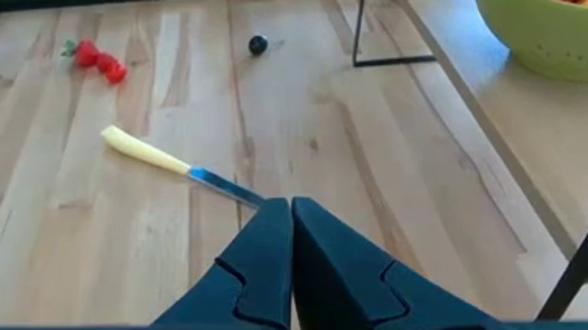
which one closer to camera, point (36, 190) or point (305, 221)?
A) point (305, 221) B) point (36, 190)
A)
Between point (262, 134) and point (39, 294), which is nearer the lens?
A) point (262, 134) B) point (39, 294)
B)
I need to know: is point (565, 94) nearer the camera than point (397, 8) is?
A) No B) Yes
B)
